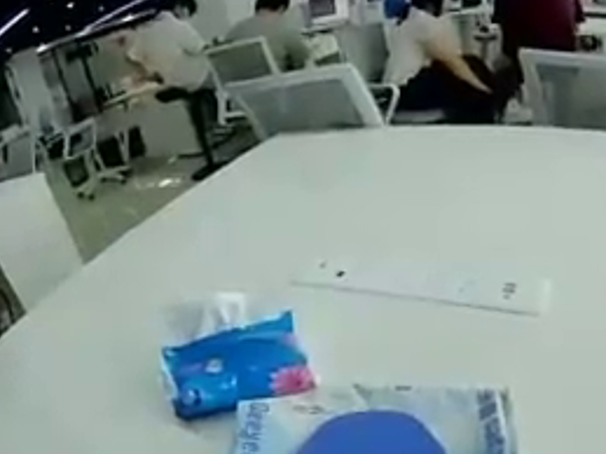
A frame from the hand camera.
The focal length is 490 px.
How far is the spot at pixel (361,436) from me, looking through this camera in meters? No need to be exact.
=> 0.4 metres
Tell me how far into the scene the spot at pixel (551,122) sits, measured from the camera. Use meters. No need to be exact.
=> 1.1 metres
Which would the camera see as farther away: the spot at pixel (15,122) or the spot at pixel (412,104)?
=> the spot at pixel (15,122)
